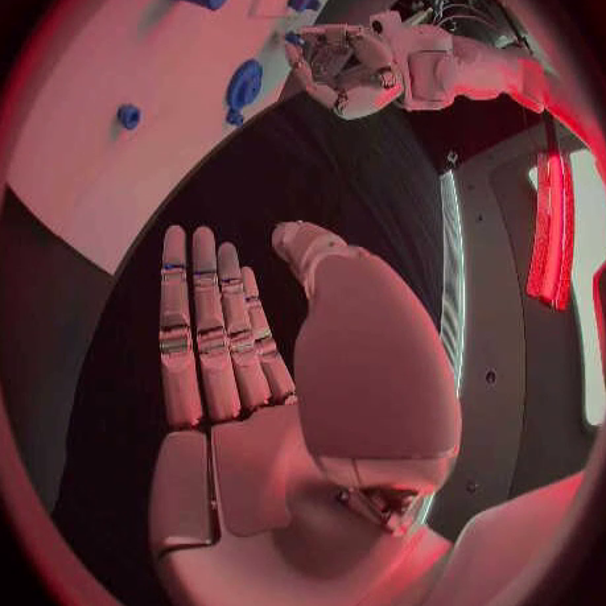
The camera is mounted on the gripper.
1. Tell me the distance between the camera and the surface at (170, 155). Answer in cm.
13.7 cm
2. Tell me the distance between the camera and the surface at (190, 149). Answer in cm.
16.3 cm
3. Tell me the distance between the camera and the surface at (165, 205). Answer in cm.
17.7 cm
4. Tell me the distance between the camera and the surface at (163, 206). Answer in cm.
17.4 cm
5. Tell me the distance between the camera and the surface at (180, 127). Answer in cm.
12.2 cm
